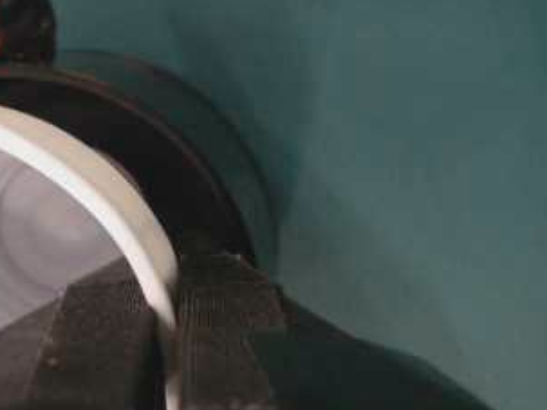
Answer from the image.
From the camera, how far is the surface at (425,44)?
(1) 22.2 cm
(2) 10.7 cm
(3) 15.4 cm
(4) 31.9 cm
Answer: (1)
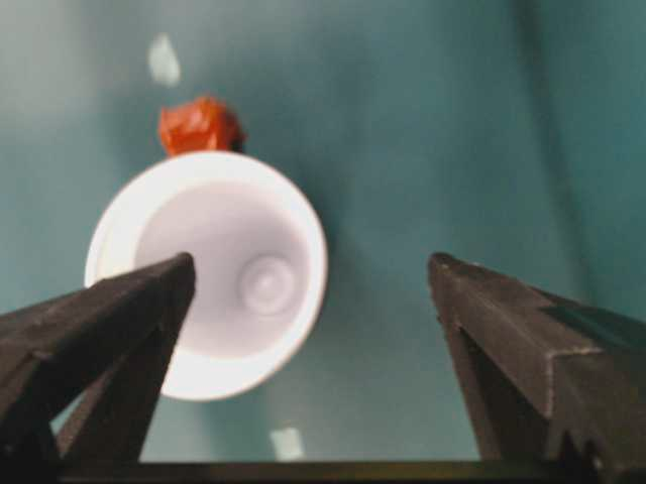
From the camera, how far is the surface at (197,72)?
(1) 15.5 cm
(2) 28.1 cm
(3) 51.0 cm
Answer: (2)
